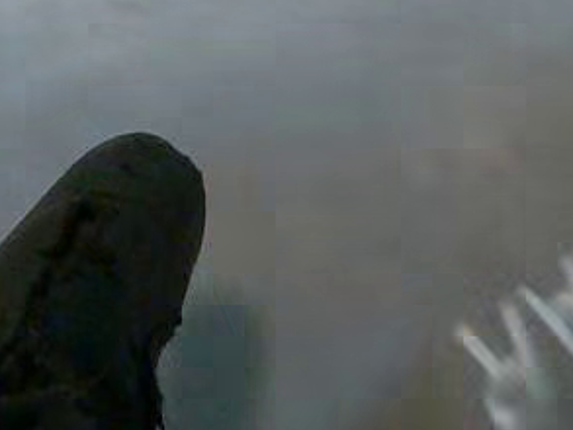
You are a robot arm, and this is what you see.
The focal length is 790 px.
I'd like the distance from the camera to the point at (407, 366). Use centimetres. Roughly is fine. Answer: 14 cm
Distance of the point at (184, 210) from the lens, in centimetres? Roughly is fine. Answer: 10 cm
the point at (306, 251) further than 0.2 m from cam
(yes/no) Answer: no
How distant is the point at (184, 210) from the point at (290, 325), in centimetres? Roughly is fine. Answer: 5 cm
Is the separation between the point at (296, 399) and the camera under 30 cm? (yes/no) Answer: yes
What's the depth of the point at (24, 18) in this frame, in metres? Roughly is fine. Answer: 0.17 m
